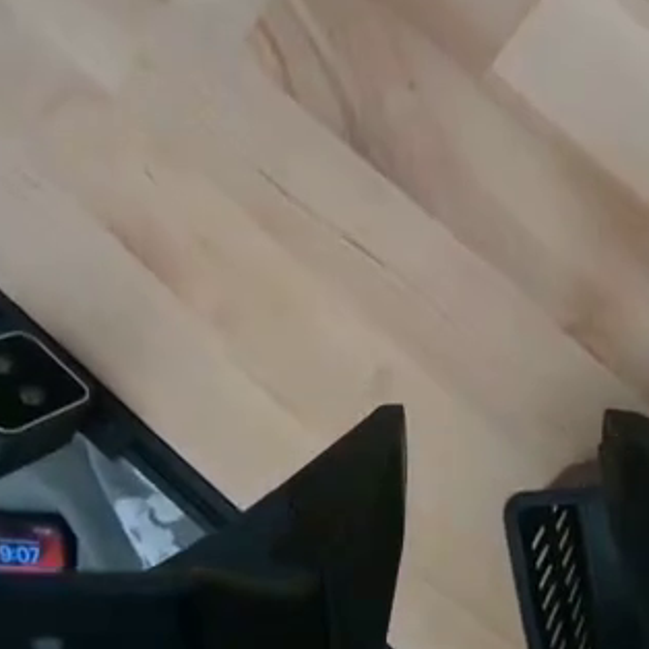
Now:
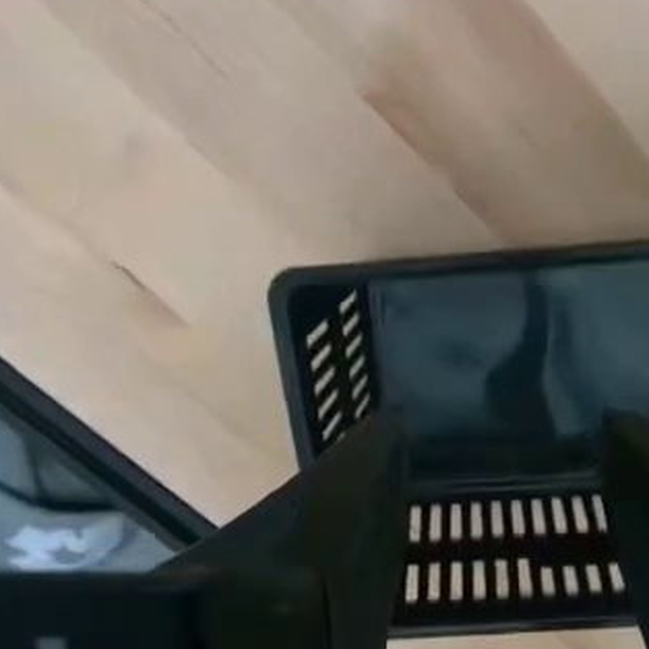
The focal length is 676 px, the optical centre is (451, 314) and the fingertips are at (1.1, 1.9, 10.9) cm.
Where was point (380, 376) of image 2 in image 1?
[589, 580]
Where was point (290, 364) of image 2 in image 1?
[522, 573]
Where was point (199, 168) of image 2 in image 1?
[432, 390]
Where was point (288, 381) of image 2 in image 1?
[521, 587]
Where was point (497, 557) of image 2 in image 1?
out of view
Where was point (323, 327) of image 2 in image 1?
[541, 532]
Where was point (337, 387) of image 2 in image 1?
[554, 585]
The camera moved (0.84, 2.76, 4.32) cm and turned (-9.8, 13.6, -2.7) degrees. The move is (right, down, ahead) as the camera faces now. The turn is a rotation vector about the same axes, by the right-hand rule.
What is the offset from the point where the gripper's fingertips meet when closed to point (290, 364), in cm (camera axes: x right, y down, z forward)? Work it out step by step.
Same point in image 1: (522, 573)
Lens distortion: small
Corrected for the turn = (522, 573) rotated by (9.8, -13.6, 2.7) degrees = (352, 447)
Parallax in y = 447 - 364 = 83 px
Pixels from centre = 447 - 314 = 133 px
Depth = (focal length · move down - pixels from centre · move ahead) / parallax = (676 · 2.76 - 133 · 4.32) / 83 = (1865.76 - 574.56) / 83 = 1291.2 / 83 = 15.6 cm
Right of the camera = (x - centre x) · depth / focal length = (290 - 451) · 15.6 / 676 = -3.7 cm
Down from the camera = (y - centre y) · depth / focal length = (364 - 314) · 15.6 / 676 = 1.2 cm
From the fingertips = (right, down, depth) - fingertips = (-3.7, 1.2, 15.6) - (1.1, 1.9, 10.9) = (-4.8, -0.7, 4.7) cm
Between the fingers? no
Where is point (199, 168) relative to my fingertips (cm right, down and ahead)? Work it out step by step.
Same point in image 1: (432, 390)
Lens distortion: small
Corrected for the turn = (432, 390) rotated by (9.8, -13.6, 2.7) degrees = (266, 269)
Parallax in y = 269 - 168 = 101 px
Pixels from centre = 269 - 314 = -45 px
Depth = (focal length · move down - pixels from centre · move ahead) / parallax = (676 · 2.76 - (-45) · 4.32) / 101 = (1865.76 - (-194.4)) / 101 = 2060.16 / 101 = 20.4 cm
Right of the camera = (x - centre x) · depth / focal length = (199 - 451) · 20.4 / 676 = -7.6 cm
Down from the camera = (y - centre y) · depth / focal length = (168 - 314) · 20.4 / 676 = -4.4 cm
From the fingertips = (right, down, depth) - fingertips = (-7.6, -4.4, 20.4) - (1.1, 1.9, 10.9) = (-8.7, -6.3, 9.5) cm
Between the fingers? no
